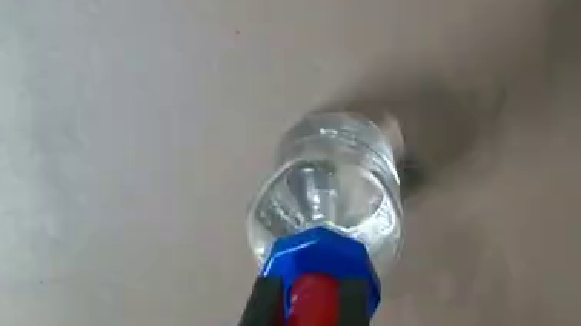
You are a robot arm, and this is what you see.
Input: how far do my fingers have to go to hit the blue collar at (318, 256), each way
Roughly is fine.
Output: right 0.00 m, up 0.01 m, forward 0.01 m
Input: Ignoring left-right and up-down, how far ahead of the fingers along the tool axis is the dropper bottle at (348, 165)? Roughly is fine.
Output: ~0.06 m
